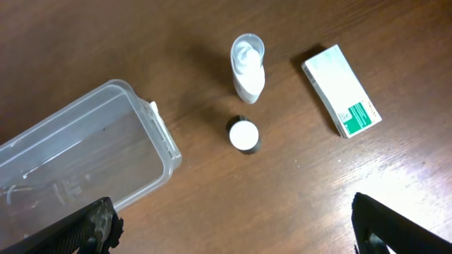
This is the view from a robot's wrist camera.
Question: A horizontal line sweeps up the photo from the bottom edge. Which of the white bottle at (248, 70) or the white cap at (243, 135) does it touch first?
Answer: the white cap

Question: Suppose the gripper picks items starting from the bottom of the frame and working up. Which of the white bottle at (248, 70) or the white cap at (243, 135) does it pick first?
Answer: the white cap

